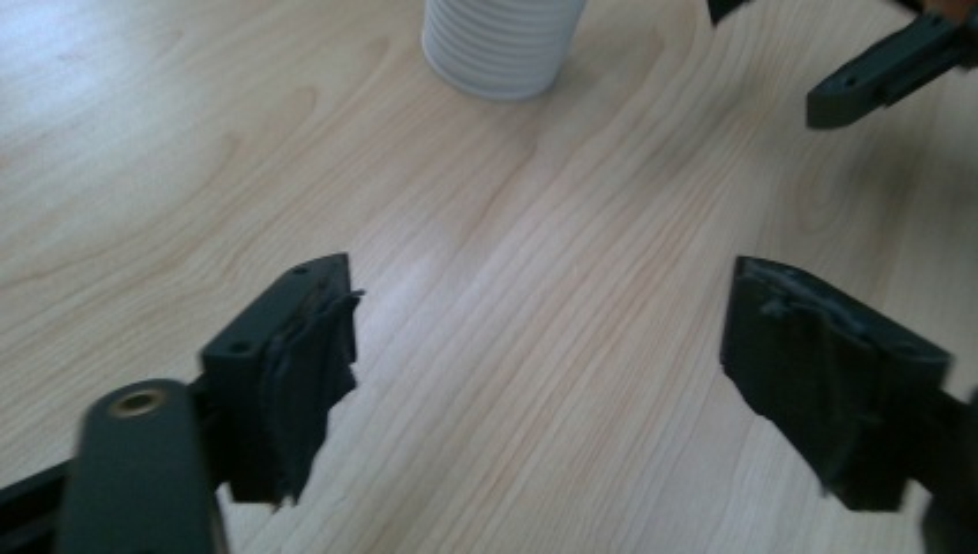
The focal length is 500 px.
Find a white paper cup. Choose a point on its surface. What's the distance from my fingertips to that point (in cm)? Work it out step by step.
Where the fingertips would meet: pixel (534, 305), depth ≈ 11.2 cm
White paper cup: pixel (494, 40), depth ≈ 21.9 cm
Forward = object depth - fingertip depth = 21.9 - 11.2 = 10.7 cm
Right of the fingertips ≈ -0.7 cm
Down from the fingertips ≈ -11.0 cm
Straight-line distance = √(forward² + right² + down²) = √(10.7² + (-0.7)² + (-11.0)²) = 15.4 cm
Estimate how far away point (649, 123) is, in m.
0.262
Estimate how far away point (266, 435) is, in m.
0.068
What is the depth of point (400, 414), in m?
0.166
